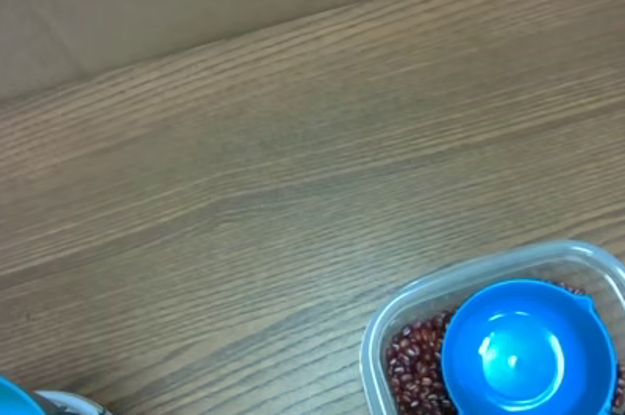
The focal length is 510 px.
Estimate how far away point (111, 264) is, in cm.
37.6
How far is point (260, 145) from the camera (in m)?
0.405
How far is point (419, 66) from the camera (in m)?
0.424
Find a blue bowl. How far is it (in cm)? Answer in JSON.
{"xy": [528, 362], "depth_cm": 29.0}
